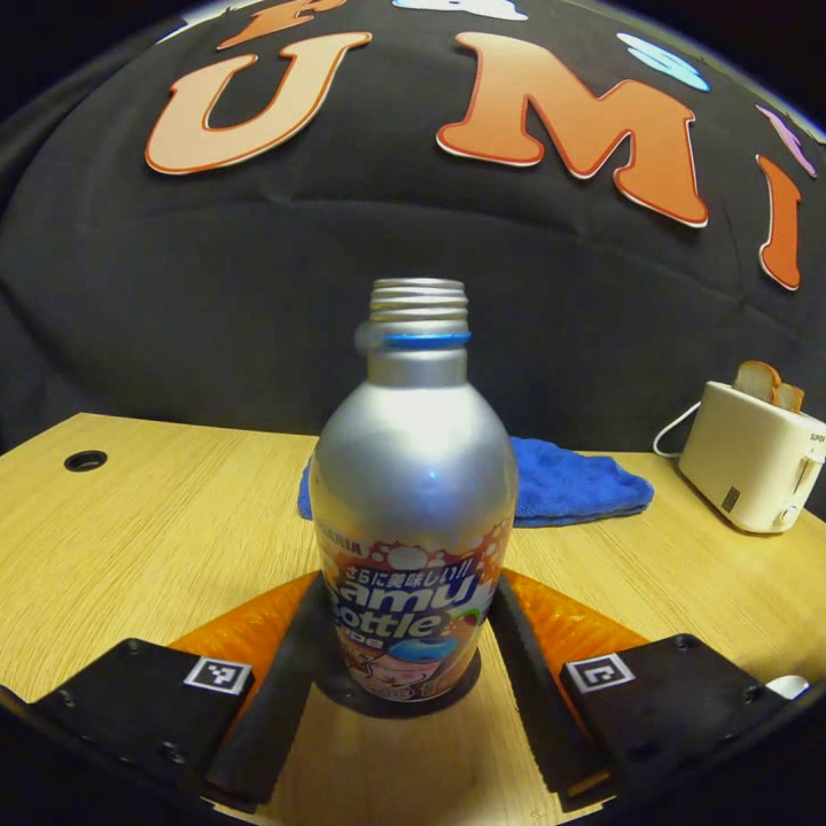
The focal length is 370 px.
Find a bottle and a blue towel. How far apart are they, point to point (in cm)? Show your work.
Bottle: pixel (414, 472), depth: about 8.7 cm
Blue towel: pixel (577, 489), depth: about 32.0 cm
Gap in the image plane: about 18.0 cm
Depth gap = 32.0 - 8.7 = 23.3 cm
Total distance = sqrt(gap in the image plane^2 + depth gap^2) = sqrt(18.0^2 + 23.3^2) = 29.4 cm
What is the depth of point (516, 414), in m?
0.453
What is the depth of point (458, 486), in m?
0.088
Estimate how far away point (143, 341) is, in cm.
38.6
